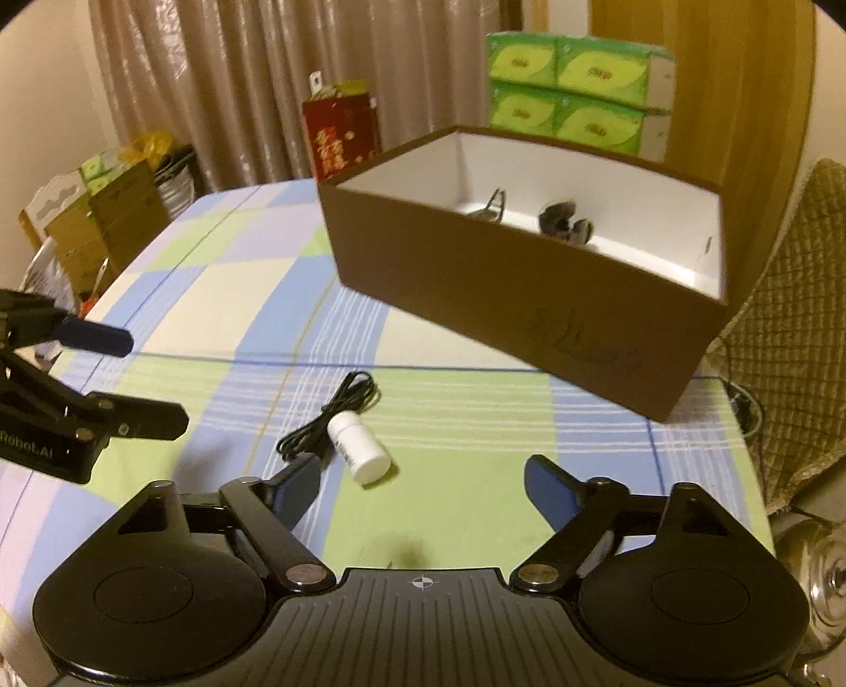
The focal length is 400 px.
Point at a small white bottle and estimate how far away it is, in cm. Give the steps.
Position in the image: (358, 441)
Opposite edges: (337, 414), (380, 479)
Span in the image = √((380 − 337)² + (479 − 414)²) = 78 px
True span ≈ 5.3 cm
Distance from the camera = focal length × true span / span in the image = 400 × 5.3 / 78 = 27.2 cm
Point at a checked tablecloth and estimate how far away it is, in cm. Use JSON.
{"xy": [476, 438], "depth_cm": 27.4}
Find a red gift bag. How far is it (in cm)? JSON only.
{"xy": [341, 135], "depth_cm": 49.0}
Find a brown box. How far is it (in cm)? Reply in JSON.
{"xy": [523, 295], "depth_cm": 26.8}
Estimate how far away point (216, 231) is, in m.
0.557
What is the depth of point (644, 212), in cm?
37.5
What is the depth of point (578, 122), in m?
0.415
